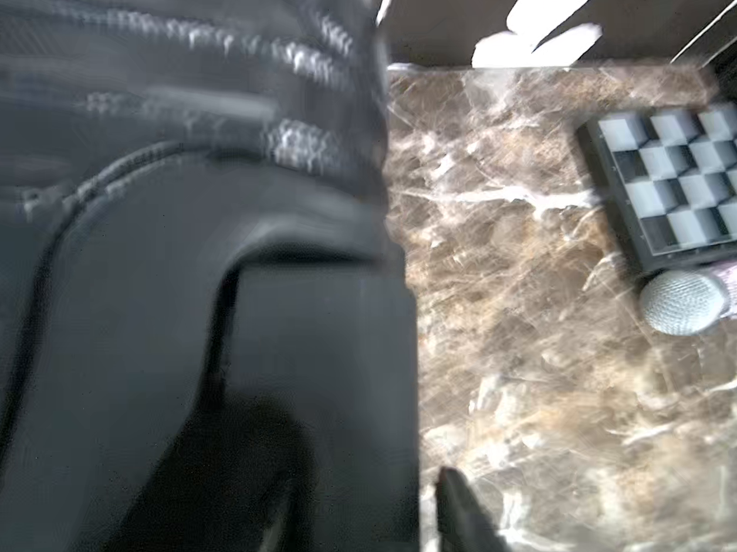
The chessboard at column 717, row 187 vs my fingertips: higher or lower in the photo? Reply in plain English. The chessboard at column 717, row 187 is higher in the photo.
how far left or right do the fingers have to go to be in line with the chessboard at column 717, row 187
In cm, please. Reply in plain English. The sideways correction needed to align the end effector with the chessboard at column 717, row 187 is 33.3 cm right.
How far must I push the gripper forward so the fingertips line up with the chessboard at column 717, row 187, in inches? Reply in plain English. To be level with the chessboard at column 717, row 187, the gripper must still advance 11.7 in.
